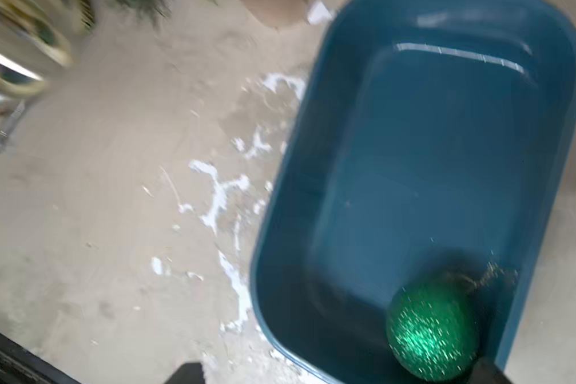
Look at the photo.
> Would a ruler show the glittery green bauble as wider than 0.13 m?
Nope
